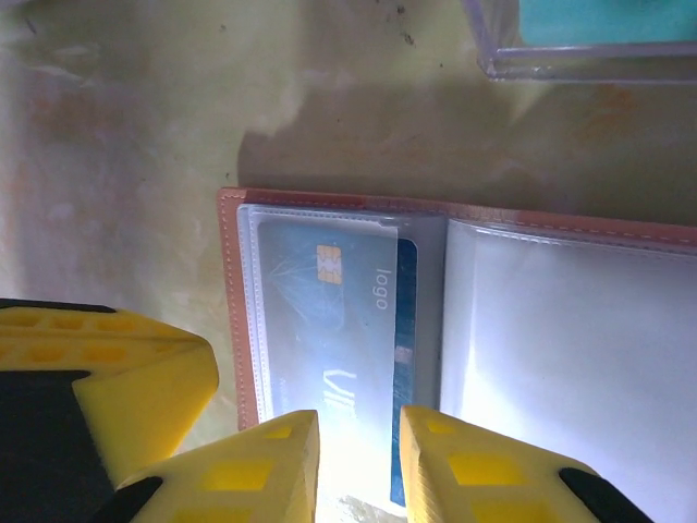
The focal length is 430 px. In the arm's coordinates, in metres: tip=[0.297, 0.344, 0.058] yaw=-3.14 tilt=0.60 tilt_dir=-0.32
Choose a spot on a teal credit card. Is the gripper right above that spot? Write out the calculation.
Teal credit card: at (550, 22)
Where the gripper would land: (413, 374)
Offset right in the picture ≈ 0.027 m
Offset up in the picture ≈ 0.083 m
Picture right, in the arm's axes = (cos(yaw), sin(yaw)) = (cos(-3.14), sin(-3.14)) = (-1.000, -0.002)
Picture up, in the arm's axes = (-sin(yaw), cos(yaw)) = (0.002, -1.000)
Move = offset right * picture right + offset up * picture up = 0.027 * (-1.000, -0.002) + 0.083 * (0.002, -1.000) = (-0.027, -0.083) m
New position = tip + move = (0.297, 0.344) + (-0.027, -0.083) = (0.270, 0.261) m
Length of the move = sqrt((-0.027)^2 + (-0.083)^2) = 0.087 m
Lined up (within 0.02 m)? 0.087 >= 0.02, so no
